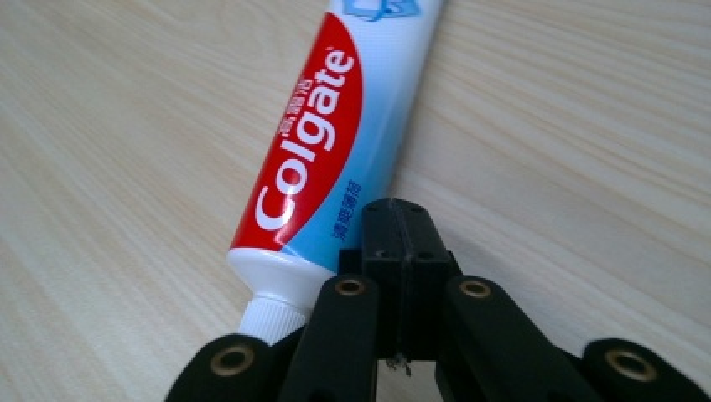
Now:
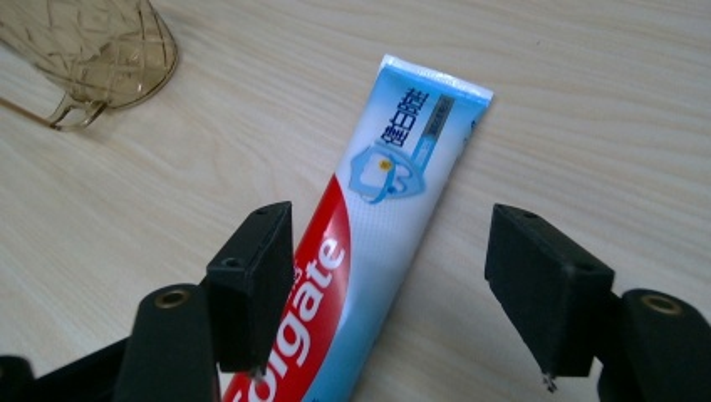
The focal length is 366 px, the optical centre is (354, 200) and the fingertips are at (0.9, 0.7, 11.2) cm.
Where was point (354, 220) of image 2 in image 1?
[357, 35]
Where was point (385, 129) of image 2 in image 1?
out of view
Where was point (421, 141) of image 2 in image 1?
out of view
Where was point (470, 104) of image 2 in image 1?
out of view
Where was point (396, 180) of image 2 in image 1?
[391, 4]
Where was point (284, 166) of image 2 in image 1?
[289, 22]
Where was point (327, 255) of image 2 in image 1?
[336, 62]
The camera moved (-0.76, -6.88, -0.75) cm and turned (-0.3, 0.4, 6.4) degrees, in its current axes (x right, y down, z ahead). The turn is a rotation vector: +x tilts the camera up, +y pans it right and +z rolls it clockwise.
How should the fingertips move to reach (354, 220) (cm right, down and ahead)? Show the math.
In image 1: (357, 35)
Lens distortion: small
With the camera's turn undone = (357, 35) rotated by (0.3, -0.4, -6.4) degrees = (336, 34)
Disparity in y = 34 - 220 = -186 px
Pixels from centre = 34 - 200 = -166 px
Depth = (focal length × move down - pixels from centre × move ahead) / disparity = (366 × (-6.88) - (-166) × (-0.75)) / (-186) = (-2518.08 - 124.5) / (-186) = -2642.58 / (-186) = 14.2 cm
Right of the camera = (x - centre x) × depth / focal length = (354 - 354) × 14.2 / 366 = 0.0 cm
Down from the camera = (y - centre y) × depth / focal length = (220 - 200) × 14.2 / 366 = 0.8 cm
From the fingertips = (right, down, depth) - fingertips = (0.0, 0.8, 14.2) - (0.9, 0.7, 11.2) = (-0.9, 0.1, 3.0) cm
Would the fingertips close on that exact spot? no
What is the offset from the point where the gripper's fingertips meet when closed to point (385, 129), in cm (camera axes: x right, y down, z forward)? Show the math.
In image 1: out of view, so can't triangulate
Depth by eye ≈ 16.3 cm
Right of the camera = (x - centre x) × depth / focal length = (385 - 354) × 16.3 / 366 = 1.4 cm
Down from the camera = (y - centre y) × depth / focal length = (129 - 200) × 16.3 / 366 = -3.2 cm
From the fingertips = (right, down, depth) - fingertips = (1.4, -3.2, 16.3) - (0.9, 0.7, 11.2) = (0.5, -3.9, 5.1) cm
Would the fingertips close on that exact spot? no
